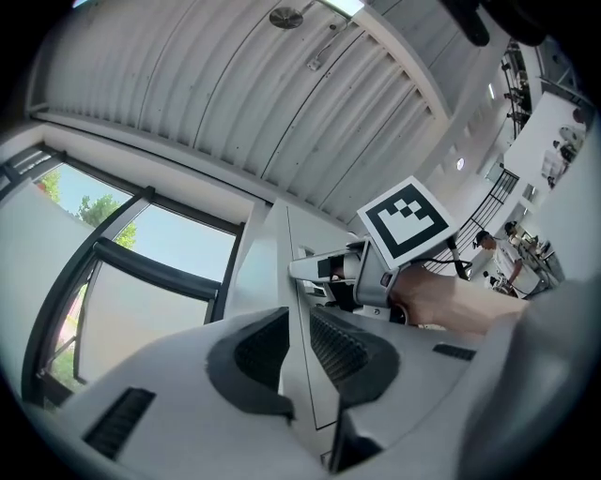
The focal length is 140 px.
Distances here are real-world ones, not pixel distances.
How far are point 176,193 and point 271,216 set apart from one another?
1.211 m

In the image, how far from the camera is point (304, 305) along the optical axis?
179 mm

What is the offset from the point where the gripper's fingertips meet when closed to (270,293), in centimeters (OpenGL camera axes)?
(-4.9, -2.2, -7.7)

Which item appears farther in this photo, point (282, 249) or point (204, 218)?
point (204, 218)

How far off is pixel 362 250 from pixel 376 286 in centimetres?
3.7

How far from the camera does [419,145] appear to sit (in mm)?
1118

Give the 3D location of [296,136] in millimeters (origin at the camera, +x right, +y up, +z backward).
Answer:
(-40, 916, -1094)

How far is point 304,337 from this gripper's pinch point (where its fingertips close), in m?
0.069

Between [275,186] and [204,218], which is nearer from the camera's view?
[204,218]

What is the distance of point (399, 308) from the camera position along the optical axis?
0.108m

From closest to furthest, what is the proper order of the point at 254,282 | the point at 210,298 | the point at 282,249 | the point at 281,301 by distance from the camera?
the point at 281,301 → the point at 282,249 → the point at 254,282 → the point at 210,298

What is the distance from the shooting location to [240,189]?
1154mm

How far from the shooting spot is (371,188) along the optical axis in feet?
4.982

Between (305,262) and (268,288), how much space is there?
0.260ft

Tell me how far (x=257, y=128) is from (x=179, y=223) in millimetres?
1041

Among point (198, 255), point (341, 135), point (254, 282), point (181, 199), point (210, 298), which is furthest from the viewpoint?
point (341, 135)

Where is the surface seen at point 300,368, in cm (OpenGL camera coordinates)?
(0.0, -13.2, -11.5)

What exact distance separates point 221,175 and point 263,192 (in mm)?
392

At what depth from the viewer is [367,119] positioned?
1.021 metres

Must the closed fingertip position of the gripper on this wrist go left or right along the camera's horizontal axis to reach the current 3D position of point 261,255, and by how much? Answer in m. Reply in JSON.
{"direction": "left", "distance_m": 0.095}

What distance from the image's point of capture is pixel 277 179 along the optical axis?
134.1 cm

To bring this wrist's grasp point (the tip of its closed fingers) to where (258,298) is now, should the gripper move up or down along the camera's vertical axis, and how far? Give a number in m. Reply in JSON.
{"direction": "down", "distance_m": 0.045}

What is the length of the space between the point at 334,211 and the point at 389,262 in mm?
1656

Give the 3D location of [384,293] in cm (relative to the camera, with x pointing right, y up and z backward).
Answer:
(6.9, -4.5, -10.3)

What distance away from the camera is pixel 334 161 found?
1285 millimetres

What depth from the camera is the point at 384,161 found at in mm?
1307

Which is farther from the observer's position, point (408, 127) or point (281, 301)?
point (408, 127)
